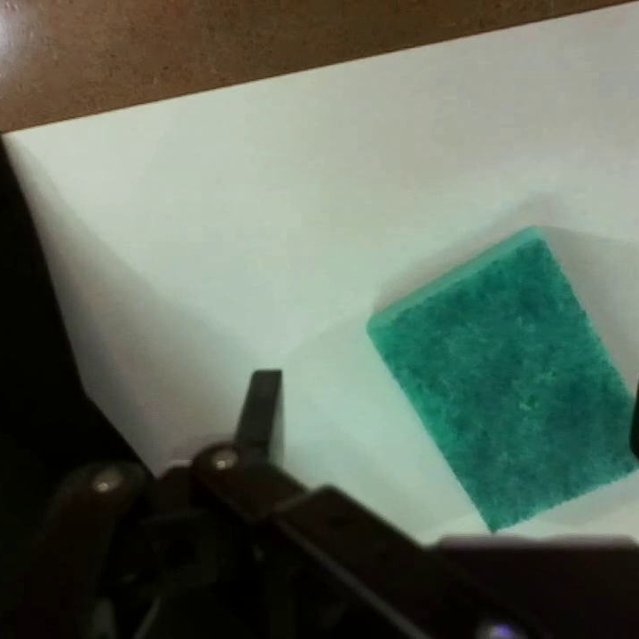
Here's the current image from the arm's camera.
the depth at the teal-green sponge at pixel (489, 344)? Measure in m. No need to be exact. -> ~0.21 metres
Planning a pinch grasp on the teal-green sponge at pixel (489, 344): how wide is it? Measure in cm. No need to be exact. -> ~6 centimetres
